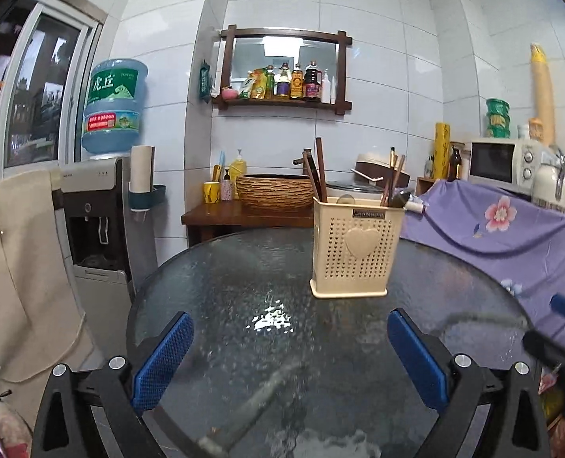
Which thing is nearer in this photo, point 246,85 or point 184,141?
point 184,141

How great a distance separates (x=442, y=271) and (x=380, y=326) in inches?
12.06

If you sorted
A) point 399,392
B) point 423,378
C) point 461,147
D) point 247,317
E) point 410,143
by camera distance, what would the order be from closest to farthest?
point 423,378
point 399,392
point 247,317
point 461,147
point 410,143

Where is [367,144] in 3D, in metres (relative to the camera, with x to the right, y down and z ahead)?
(0.498, -0.506, 1.315)

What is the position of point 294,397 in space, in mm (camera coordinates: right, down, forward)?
(11, 163, 193)

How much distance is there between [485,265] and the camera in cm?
63.7

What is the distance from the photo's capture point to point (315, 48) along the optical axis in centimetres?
115.1

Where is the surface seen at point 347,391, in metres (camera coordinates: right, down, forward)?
(0.064, 0.164, 0.199)

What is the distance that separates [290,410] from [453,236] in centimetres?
92.5

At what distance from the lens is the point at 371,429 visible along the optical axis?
0.149 m

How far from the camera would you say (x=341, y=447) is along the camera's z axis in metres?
0.134

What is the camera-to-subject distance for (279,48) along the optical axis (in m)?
1.150

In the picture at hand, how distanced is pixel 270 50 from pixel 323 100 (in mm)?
469

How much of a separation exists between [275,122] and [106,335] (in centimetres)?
140.1

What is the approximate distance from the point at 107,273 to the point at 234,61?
1.296 metres

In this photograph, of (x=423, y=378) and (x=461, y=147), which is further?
(x=461, y=147)

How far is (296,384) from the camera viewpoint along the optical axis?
0.211 metres

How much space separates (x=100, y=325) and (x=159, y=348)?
1.127 metres

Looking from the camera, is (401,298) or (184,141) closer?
(401,298)

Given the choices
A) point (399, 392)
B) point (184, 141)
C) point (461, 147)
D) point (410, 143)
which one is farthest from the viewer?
point (410, 143)

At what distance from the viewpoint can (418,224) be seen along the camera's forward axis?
2.921ft

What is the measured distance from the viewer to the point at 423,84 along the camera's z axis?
1.195 meters

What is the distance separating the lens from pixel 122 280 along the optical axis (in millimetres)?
749
